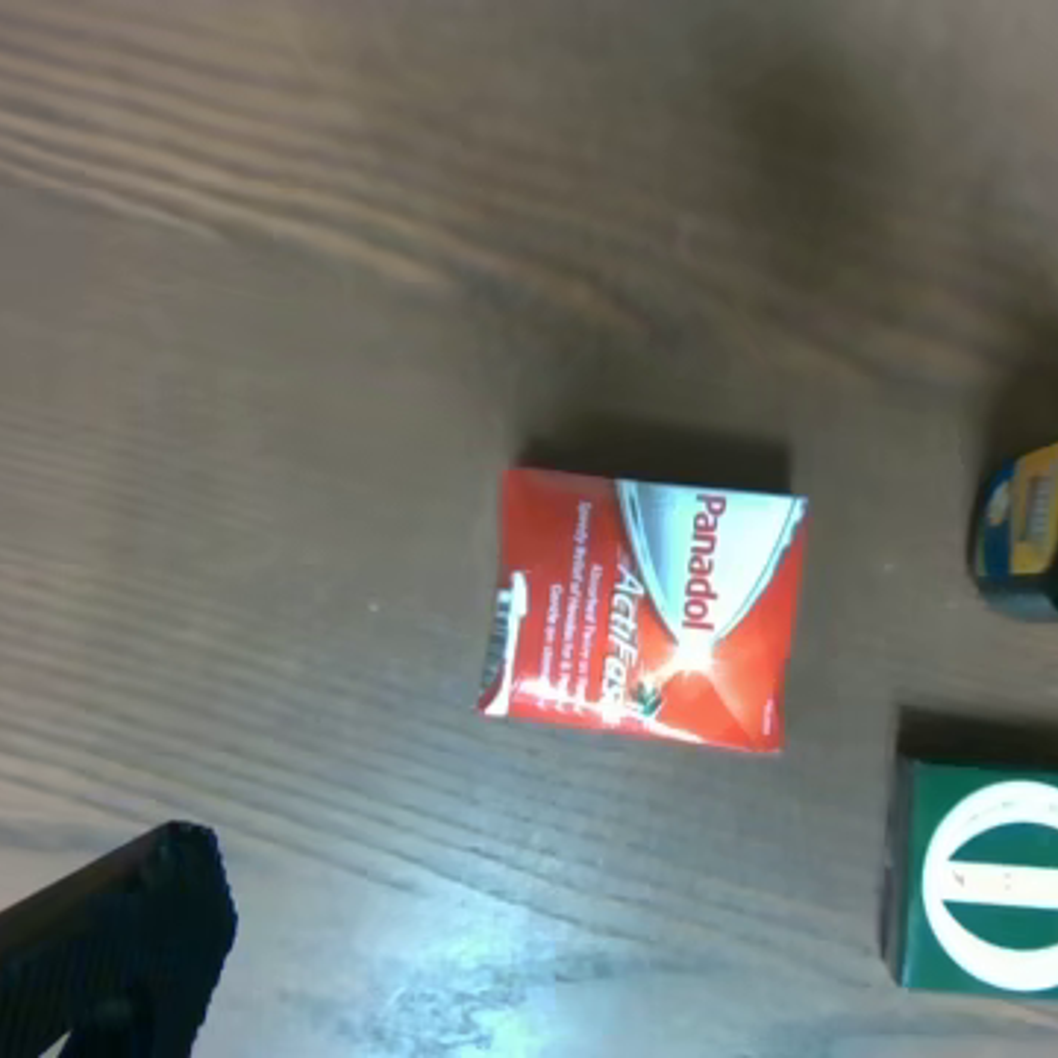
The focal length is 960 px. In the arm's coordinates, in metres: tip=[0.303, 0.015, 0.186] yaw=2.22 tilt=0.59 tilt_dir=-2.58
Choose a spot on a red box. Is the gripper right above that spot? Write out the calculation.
Red box: at (639, 645)
Spot straight below the gripper: (616, 736)
Offset right in the image ≈ 0.005 m
Offset up in the image ≈ 0.025 m
Image right, in the arm's axes = (cos(yaw), sin(yaw)) = (cos(2.22), sin(2.22)) = (-0.605, 0.797)
Image up, in the arm's axes = (-sin(yaw), cos(yaw)) = (-0.797, -0.605)
Move = offset right * image right + offset up * image up = 0.005 * (-0.605, 0.797) + 0.025 * (-0.797, -0.605) = (-0.023, -0.011) m
New position = tip + move = (0.303, 0.015) + (-0.023, -0.011) = (0.280, 0.004) m
Distance to move = sqrt((-0.023)^2 + (-0.011)^2) = 0.025 m
Lined up (within 0.02 m)? 0.025 >= 0.02, so no
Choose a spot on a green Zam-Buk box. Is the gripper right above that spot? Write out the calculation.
Green Zam-Buk box: at (1012, 839)
Spot straight below the gripper: (616, 736)
Offset right in the image ≈ 0.111 m
Offset up in the image ≈ -0.028 m
Image right, in the arm's axes = (cos(yaw), sin(yaw)) = (cos(2.22), sin(2.22)) = (-0.605, 0.797)
Image up, in the arm's axes = (-sin(yaw), cos(yaw)) = (-0.797, -0.605)
Move = offset right * image right + offset up * image up = 0.111 * (-0.605, 0.797) + (-0.028) * (-0.797, -0.605) = (-0.045, 0.105) m
New position = tip + move = (0.303, 0.015) + (-0.045, 0.105) = (0.258, 0.120) m
Distance to move = sqrt((-0.045)^2 + 0.105^2) = 0.114 m
Lined up (within 0.02 m)? 0.114 >= 0.02, so no
